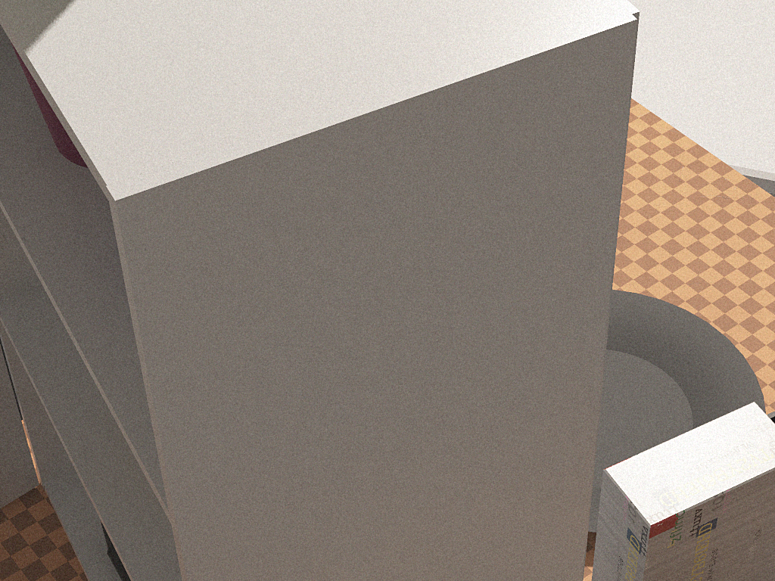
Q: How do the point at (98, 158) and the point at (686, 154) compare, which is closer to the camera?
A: The point at (98, 158)
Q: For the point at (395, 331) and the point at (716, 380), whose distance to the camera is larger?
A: The point at (716, 380)
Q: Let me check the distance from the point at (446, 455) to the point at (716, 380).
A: 17.3 inches
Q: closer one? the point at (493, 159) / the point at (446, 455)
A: The point at (493, 159)
